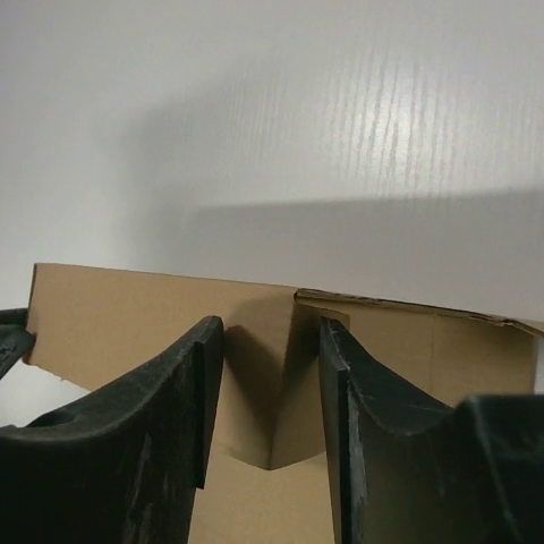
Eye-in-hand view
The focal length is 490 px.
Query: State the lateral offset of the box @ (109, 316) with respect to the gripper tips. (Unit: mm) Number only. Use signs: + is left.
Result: 65
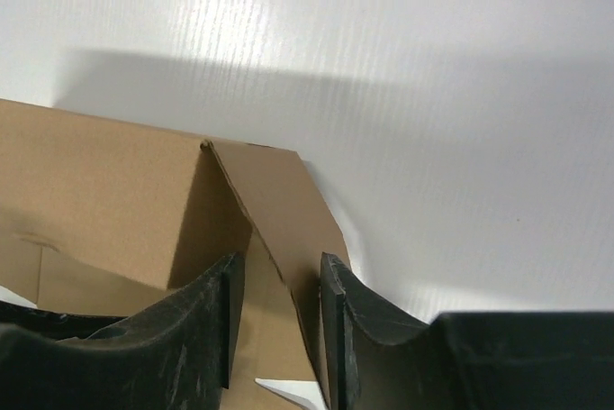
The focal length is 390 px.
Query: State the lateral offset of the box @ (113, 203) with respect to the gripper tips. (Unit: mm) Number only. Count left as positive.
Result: 61
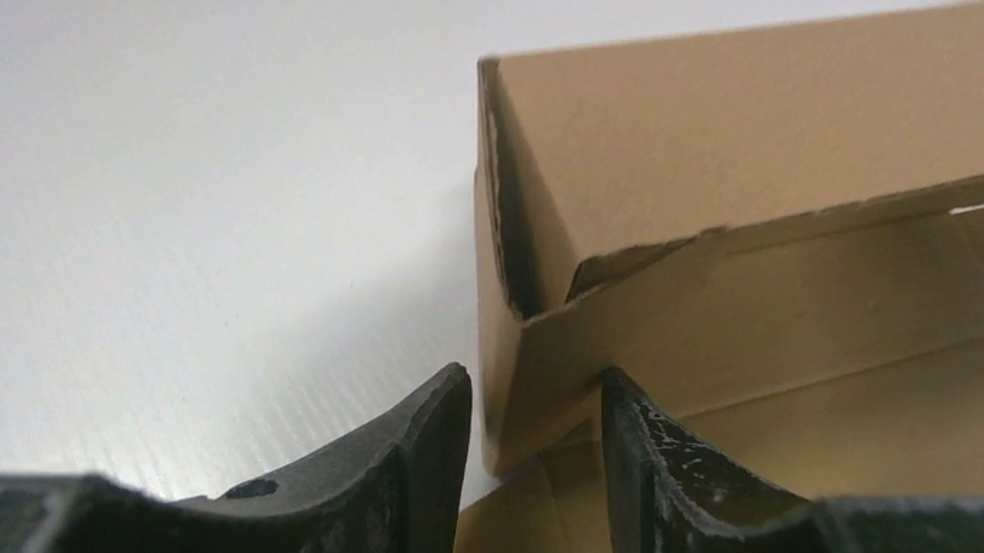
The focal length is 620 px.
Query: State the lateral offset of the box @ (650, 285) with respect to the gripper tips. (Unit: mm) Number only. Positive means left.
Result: -22
